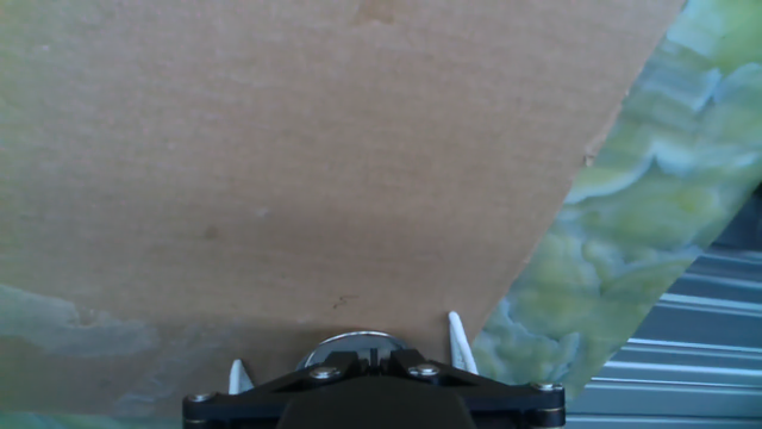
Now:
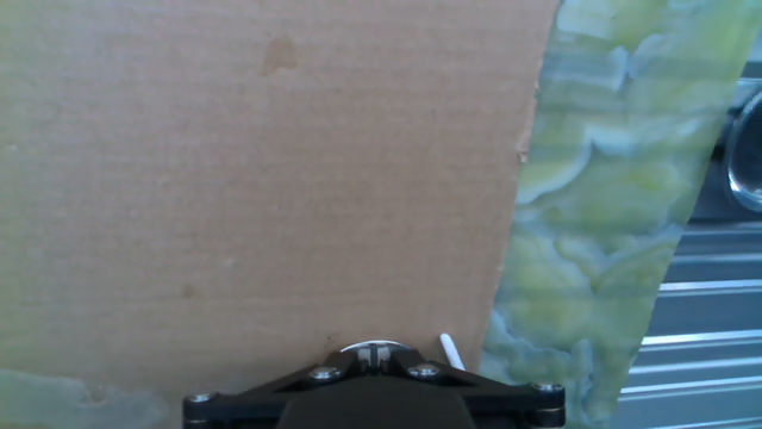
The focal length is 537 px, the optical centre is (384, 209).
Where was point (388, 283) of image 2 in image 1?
[416, 257]
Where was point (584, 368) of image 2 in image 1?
[565, 357]
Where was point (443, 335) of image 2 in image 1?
[452, 313]
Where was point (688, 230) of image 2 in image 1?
[706, 252]
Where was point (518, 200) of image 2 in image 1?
[566, 200]
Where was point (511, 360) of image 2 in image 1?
[503, 340]
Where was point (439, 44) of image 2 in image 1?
[549, 30]
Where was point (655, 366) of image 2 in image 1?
[627, 363]
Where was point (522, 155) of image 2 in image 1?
[588, 158]
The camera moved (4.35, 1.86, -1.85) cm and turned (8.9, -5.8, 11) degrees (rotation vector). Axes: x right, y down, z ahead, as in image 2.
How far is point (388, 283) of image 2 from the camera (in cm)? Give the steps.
In image 1: (416, 257)
Lens distortion: small
Without the rotation = (416, 257) rotated by (-8.9, 5.8, -11) degrees = (490, 331)
Disparity in x = 490 - 388 = 102 px
Pixels from centre = 490 - 384 = 106 px
Depth = (focal length × move right - pixels from centre × move ahead) / disparity = (537 × 4.35 - 106 × (-1.85)) / 102 = (2335.95 - (-196.1)) / 102 = 2532.05 / 102 = 24.8 cm
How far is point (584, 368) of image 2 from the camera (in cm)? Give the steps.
In image 1: (565, 357)
Lens distortion: small
Without the rotation = (565, 357) rotated by (-8.9, 5.8, -11) degrees = (676, 412)
Disparity in x = 676 - 584 = 92 px
Pixels from centre = 676 - 384 = 292 px
Depth = (focal length × move right - pixels from centre × move ahead) / disparity = (537 × 4.35 - 292 × (-1.85)) / 92 = (2335.95 - (-540.2)) / 92 = 2876.15 / 92 = 31.3 cm
